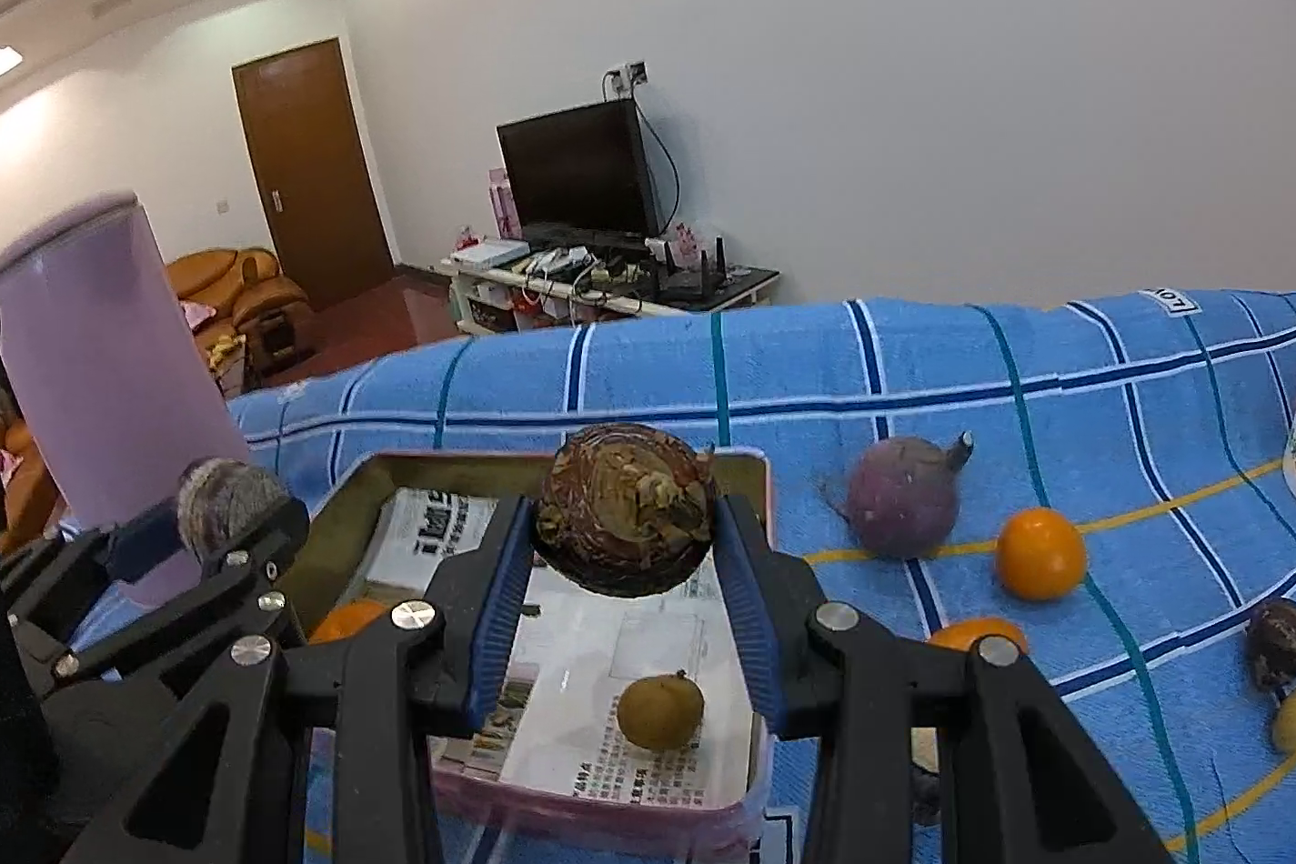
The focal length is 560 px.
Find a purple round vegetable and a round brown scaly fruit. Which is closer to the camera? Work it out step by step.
Purple round vegetable: at (905, 507), depth ~ 19.0 cm
Round brown scaly fruit: at (627, 521), depth ~ 10.8 cm
Depths: 10.8 < 19.0
Answer: round brown scaly fruit
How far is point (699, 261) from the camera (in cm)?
150.7
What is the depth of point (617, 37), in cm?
159.7
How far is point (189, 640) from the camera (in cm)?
8.5
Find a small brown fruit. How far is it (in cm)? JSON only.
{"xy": [659, 712], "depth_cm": 14.6}
